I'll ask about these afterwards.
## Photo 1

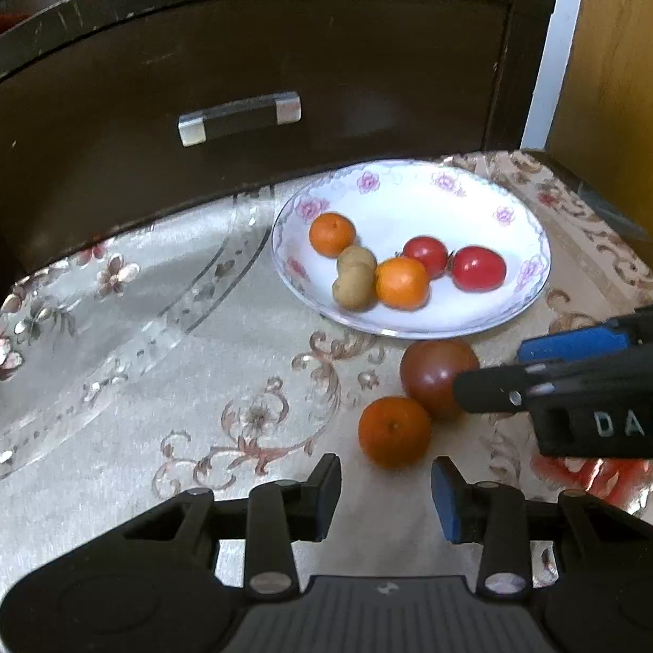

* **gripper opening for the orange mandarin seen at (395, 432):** 3.5 cm.
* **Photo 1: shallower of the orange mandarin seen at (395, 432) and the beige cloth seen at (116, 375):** The orange mandarin.
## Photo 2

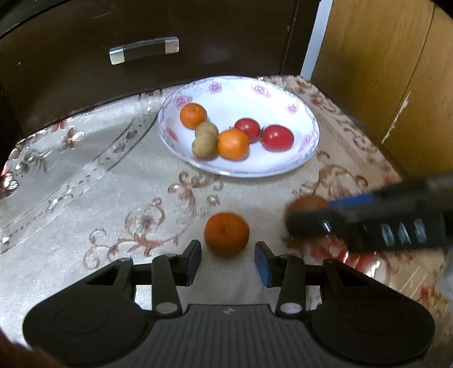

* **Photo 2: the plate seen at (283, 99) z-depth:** 26.1 cm.
